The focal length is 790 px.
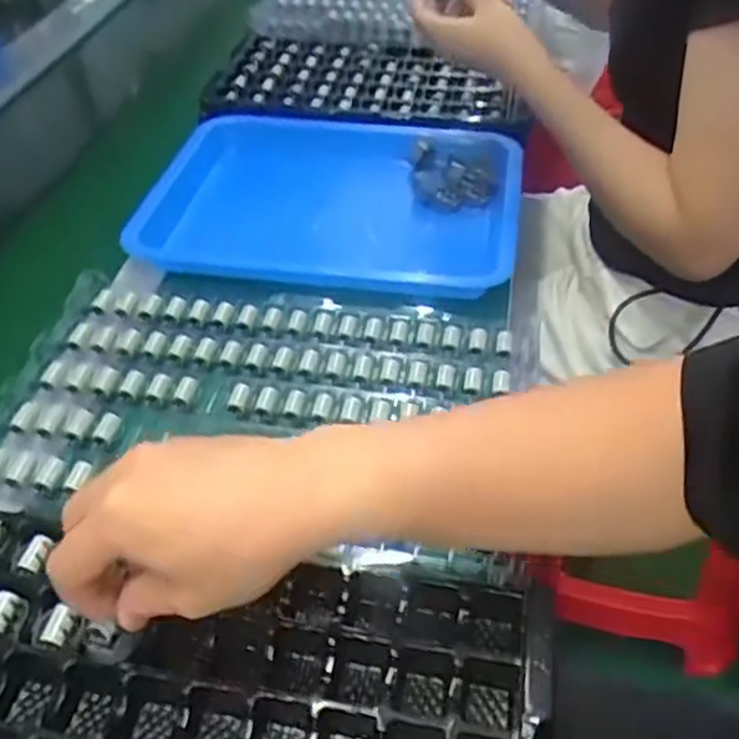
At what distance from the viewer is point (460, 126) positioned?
0.818 m

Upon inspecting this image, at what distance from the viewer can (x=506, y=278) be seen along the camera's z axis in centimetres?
64.8

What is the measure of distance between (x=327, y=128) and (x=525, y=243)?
0.370 meters

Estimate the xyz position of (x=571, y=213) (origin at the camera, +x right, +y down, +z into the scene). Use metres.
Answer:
(0.255, -0.197, 0.996)

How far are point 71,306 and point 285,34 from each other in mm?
537

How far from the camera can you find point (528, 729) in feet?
1.204

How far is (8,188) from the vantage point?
2.024 m

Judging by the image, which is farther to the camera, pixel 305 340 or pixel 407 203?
pixel 407 203

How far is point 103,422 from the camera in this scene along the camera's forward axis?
537 millimetres

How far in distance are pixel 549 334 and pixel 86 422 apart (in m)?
0.513

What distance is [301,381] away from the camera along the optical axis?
1.858 feet

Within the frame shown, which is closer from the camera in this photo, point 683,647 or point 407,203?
point 407,203

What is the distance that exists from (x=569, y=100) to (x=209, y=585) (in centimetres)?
53.9

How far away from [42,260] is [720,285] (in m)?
1.892

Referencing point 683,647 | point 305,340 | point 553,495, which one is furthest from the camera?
point 683,647

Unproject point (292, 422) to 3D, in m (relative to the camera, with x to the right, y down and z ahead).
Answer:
(-0.052, 0.036, 0.535)

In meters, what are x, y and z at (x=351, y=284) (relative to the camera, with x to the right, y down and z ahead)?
(-0.015, -0.069, 0.639)

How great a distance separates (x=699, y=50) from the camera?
2.031 ft

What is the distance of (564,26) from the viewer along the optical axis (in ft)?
4.240

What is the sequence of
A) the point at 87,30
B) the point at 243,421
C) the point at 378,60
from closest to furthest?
the point at 243,421
the point at 378,60
the point at 87,30

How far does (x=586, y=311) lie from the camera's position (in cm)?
87.9

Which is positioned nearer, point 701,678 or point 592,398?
point 592,398

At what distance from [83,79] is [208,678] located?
77.26 inches
